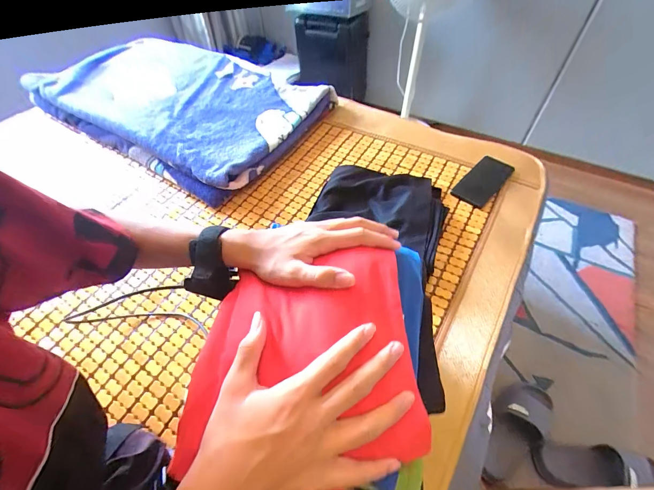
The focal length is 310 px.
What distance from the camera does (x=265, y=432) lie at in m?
0.236

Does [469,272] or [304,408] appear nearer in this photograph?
[304,408]

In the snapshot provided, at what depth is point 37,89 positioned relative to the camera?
38.15 inches

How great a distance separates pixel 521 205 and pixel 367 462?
63.3 centimetres

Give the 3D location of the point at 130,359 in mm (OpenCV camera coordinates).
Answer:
(-338, 196, 529)

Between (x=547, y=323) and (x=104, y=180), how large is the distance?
5.103 feet

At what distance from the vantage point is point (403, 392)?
286 mm

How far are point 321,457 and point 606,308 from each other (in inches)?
53.12

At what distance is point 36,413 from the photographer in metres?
0.230

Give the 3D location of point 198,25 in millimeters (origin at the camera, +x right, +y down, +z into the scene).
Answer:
(-763, -1308, 1834)

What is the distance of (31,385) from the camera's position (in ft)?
0.734

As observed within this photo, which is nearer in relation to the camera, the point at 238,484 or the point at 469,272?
the point at 238,484

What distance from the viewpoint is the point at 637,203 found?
1556 millimetres

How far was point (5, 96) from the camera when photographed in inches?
39.87

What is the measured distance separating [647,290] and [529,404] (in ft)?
2.460

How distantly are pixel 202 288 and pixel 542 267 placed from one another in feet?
4.134

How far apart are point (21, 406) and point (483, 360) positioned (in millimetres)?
541

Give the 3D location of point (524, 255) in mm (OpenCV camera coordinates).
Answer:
(389, 22, 607)

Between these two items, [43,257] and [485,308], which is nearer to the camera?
[43,257]

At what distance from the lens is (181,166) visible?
0.731 m

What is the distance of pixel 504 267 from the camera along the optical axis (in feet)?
1.909

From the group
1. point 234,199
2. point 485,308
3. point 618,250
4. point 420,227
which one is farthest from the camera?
point 618,250

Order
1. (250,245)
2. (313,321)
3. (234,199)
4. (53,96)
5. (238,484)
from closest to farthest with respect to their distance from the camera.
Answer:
(238,484) < (313,321) < (250,245) < (234,199) < (53,96)
